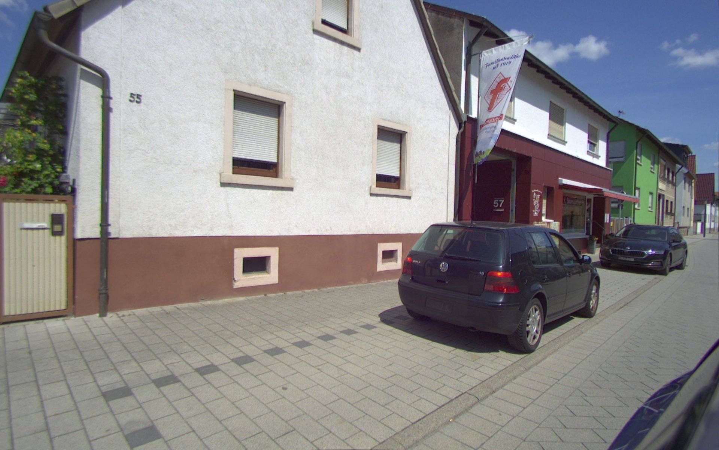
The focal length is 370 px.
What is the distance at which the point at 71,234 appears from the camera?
4842 millimetres

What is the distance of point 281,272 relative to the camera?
256 inches

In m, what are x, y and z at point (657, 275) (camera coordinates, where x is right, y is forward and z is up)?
(8.71, 10.68, -1.52)

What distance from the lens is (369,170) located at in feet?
25.6

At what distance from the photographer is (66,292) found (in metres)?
4.68

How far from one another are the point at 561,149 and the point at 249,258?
1293 cm

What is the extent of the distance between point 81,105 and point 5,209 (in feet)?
4.74

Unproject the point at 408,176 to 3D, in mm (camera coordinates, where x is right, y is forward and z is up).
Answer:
(1237, 8560, 981)

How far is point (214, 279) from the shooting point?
5.73 metres

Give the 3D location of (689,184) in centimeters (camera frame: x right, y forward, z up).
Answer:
(3809, 4228, 398)

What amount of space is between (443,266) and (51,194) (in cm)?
540

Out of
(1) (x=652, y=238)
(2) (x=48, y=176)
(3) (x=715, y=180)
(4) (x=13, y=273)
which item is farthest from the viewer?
(3) (x=715, y=180)

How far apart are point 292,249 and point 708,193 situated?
270 feet

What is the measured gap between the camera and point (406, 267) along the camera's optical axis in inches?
193

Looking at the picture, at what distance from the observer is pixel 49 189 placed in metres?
5.09

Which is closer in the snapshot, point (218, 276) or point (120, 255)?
point (120, 255)

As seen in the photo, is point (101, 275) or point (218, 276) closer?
point (101, 275)

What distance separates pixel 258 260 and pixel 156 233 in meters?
1.70

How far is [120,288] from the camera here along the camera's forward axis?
16.2 feet

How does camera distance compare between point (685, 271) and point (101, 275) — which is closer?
point (101, 275)

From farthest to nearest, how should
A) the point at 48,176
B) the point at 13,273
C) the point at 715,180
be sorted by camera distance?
the point at 715,180 → the point at 48,176 → the point at 13,273

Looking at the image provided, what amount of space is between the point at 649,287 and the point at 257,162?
9.21 metres

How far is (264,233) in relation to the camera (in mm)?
6276
